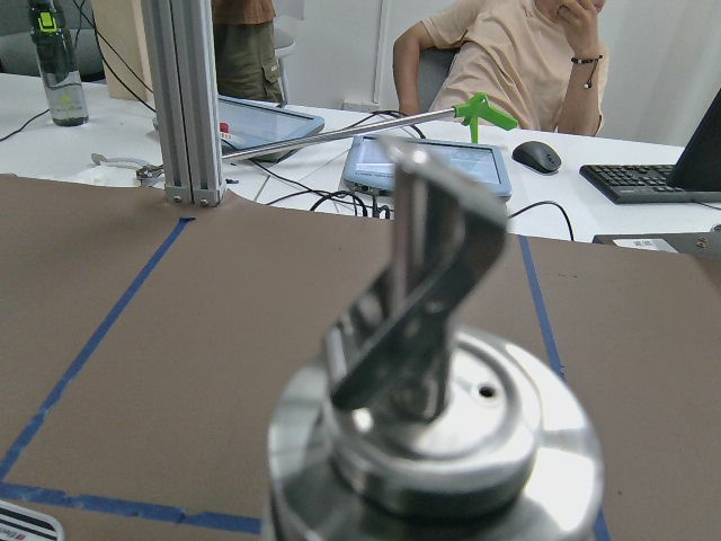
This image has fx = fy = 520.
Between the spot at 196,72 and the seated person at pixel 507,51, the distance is 1159 mm.
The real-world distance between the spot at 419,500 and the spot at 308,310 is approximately 354 mm.
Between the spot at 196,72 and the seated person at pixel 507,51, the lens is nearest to the spot at 196,72.
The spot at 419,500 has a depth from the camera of 150 mm.
